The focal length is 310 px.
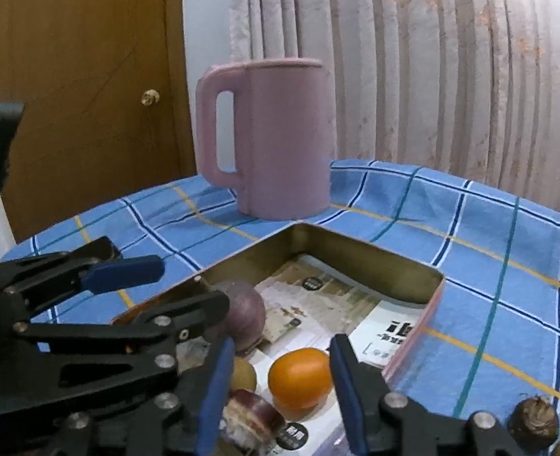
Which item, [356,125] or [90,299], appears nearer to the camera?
[90,299]

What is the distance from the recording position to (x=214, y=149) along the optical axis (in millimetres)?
371

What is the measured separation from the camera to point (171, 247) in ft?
1.137

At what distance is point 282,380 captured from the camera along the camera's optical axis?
0.150 meters

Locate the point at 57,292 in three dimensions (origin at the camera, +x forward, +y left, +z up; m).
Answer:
(0.127, 0.118, -0.030)

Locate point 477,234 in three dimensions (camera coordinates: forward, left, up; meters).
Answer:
(0.316, -0.241, -0.001)

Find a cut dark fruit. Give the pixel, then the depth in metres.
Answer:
[251,421], 0.121 metres

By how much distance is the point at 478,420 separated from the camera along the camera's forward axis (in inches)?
2.16

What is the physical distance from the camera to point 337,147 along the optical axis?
1.078 m

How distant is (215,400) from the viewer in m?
0.078

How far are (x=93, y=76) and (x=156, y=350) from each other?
1.060 m

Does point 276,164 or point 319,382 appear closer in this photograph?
point 319,382

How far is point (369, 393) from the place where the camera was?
74 millimetres

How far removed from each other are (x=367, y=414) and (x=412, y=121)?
4.177ft

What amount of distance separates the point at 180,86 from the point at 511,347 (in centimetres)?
110.4

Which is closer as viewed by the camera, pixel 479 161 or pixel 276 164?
pixel 276 164

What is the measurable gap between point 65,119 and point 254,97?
0.824 m

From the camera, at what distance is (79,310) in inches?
9.59
